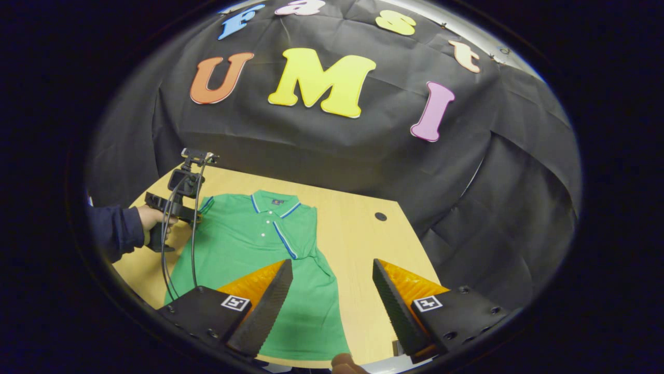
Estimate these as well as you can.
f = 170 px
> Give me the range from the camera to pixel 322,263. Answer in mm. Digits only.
385
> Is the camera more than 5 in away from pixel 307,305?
yes
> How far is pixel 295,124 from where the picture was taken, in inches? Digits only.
22
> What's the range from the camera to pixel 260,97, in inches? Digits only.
20
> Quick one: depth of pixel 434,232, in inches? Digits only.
34
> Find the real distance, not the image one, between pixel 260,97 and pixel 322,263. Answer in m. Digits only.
0.68
